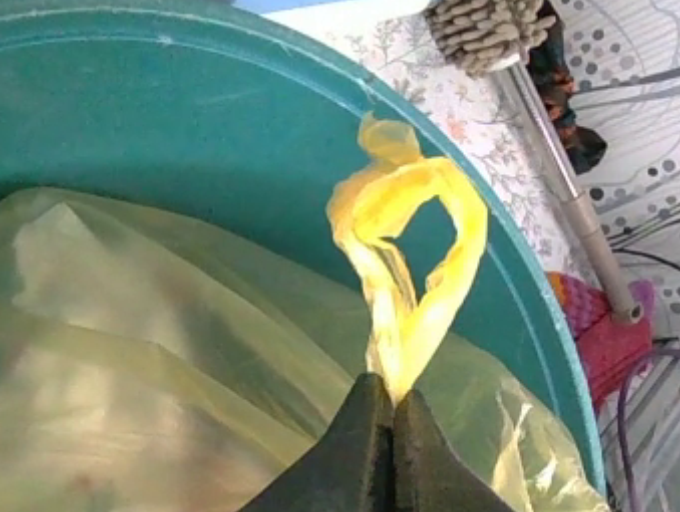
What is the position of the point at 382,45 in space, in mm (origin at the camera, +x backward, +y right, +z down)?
(-637, 35, -168)

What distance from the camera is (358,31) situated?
620mm

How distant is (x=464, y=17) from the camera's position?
2.159ft

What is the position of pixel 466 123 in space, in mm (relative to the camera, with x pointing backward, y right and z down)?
(-687, 112, -115)

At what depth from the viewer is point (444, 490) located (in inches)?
3.55

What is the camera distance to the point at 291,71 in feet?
0.68

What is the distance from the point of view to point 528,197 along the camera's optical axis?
2.360ft

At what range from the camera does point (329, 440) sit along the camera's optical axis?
10.8 cm

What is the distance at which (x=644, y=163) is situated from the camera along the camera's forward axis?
30.87 inches

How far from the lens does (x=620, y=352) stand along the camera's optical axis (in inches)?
28.33

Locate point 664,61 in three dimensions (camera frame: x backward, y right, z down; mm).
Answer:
(-733, 309, -185)

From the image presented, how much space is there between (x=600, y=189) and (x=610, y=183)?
0.01 meters

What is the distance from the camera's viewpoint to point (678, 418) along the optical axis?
80.8 centimetres
